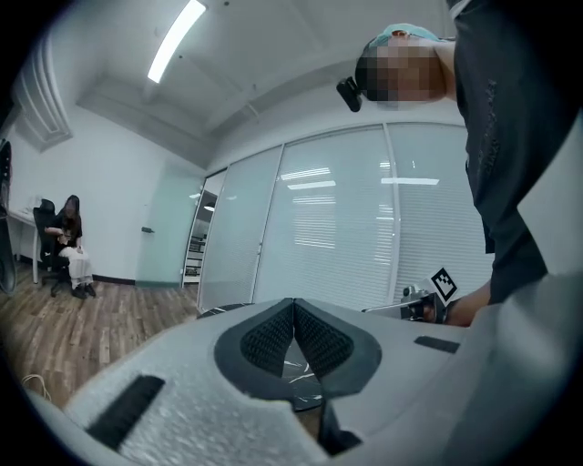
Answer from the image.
the surface at (317, 254) depth estimate - 1.0 m
distant one of the surface at (279, 201), the surface at (314, 218) - the surface at (279, 201)
nearer to lens (the surface at (342, 128) / the surface at (217, 304)) - the surface at (342, 128)
distance camera to the surface at (311, 135) - 1.3 m
measured distance the surface at (217, 304) to the surface at (279, 201) - 1.5 m
estimated depth of the surface at (284, 160) - 1.4 m
